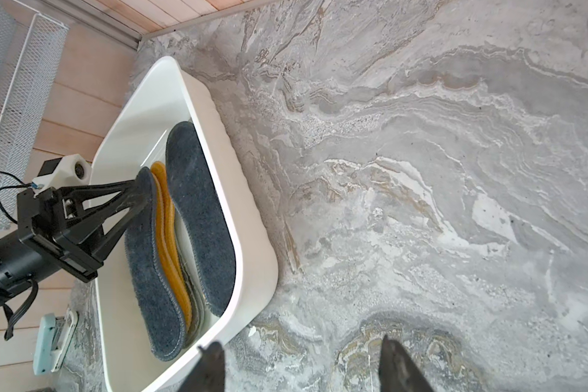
In the direction the gripper is pointing, how far off is the yellow insole? Measure in cm.
28.9 cm.
Side of the yellow insole with respect to the end effector: left or right?
Left.
